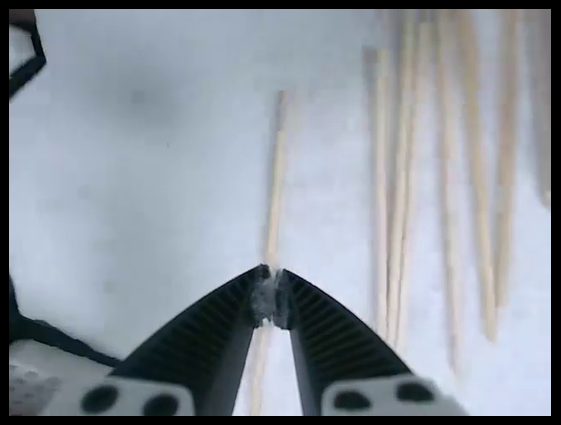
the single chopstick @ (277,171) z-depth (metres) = 0.205
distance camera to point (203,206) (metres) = 0.214
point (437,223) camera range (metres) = 0.212
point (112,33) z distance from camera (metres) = 0.182
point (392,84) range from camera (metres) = 0.190
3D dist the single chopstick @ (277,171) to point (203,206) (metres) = 0.047
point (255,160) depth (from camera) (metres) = 0.204
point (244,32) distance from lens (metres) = 0.185
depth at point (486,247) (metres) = 0.216
